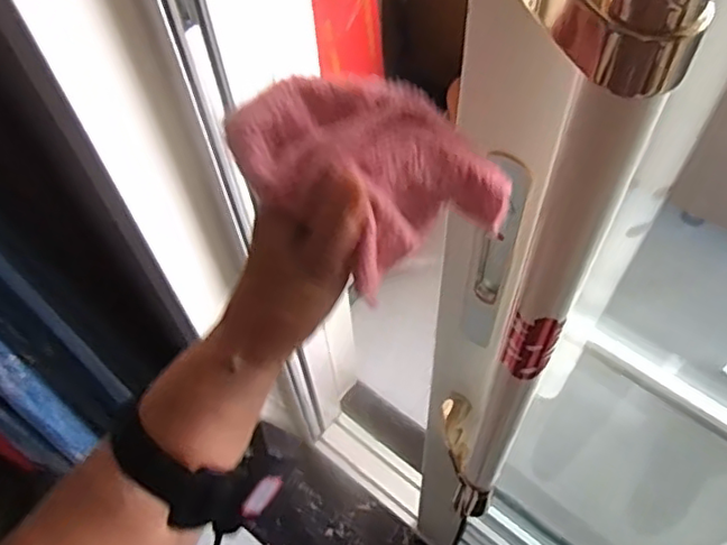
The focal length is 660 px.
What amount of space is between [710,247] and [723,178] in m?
0.234

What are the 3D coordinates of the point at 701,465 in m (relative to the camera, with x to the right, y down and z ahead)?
(0.736, 0.421, 1.435)

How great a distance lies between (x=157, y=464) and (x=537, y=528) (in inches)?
44.49

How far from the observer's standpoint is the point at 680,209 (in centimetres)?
184.6

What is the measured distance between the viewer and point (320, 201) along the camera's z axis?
309mm

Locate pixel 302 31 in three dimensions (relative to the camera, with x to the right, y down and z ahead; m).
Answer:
(-0.070, -0.274, 0.751)

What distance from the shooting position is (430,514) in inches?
47.77

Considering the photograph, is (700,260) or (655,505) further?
(700,260)

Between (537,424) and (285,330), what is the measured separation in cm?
117.8

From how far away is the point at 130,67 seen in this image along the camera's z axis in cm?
60.6

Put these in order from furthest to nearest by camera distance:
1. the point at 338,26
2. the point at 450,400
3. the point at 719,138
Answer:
the point at 719,138, the point at 338,26, the point at 450,400

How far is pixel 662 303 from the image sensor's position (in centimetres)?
200.0

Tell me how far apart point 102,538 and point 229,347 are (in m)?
0.116

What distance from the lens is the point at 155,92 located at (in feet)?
2.094

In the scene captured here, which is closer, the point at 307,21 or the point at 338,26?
the point at 307,21

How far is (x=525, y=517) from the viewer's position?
129.7 cm

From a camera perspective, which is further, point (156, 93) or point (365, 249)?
point (156, 93)

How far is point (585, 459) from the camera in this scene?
4.523ft

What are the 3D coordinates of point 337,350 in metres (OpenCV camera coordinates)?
(-0.059, 0.175, 1.481)

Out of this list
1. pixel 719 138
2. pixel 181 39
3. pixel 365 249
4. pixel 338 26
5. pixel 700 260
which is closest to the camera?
pixel 365 249

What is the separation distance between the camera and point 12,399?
87.1 centimetres

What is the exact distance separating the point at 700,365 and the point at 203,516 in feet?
6.208

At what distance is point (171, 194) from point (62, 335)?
0.837ft
